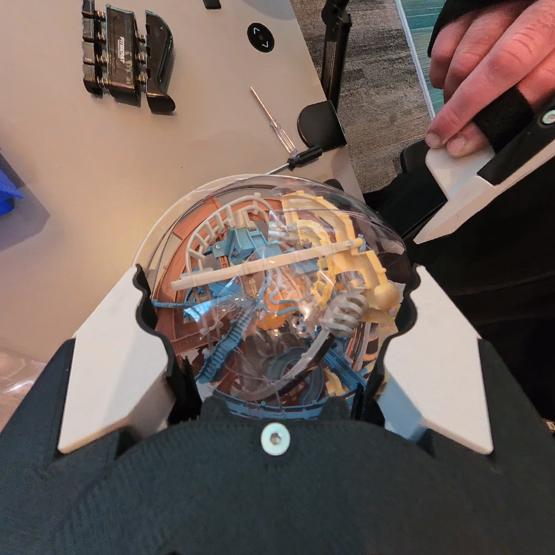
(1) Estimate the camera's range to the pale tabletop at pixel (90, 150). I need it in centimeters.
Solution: The pale tabletop at pixel (90, 150) sits about 22.8 cm away.
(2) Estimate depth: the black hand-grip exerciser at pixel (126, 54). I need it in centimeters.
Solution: It's roughly 22.4 cm from the lens.
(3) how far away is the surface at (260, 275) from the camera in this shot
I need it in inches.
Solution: Estimated at 5.0 in.
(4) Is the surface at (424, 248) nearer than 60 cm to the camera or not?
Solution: Yes.
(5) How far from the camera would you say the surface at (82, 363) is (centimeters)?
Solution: Close to 6.9 cm.
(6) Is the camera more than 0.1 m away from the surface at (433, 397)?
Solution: No.
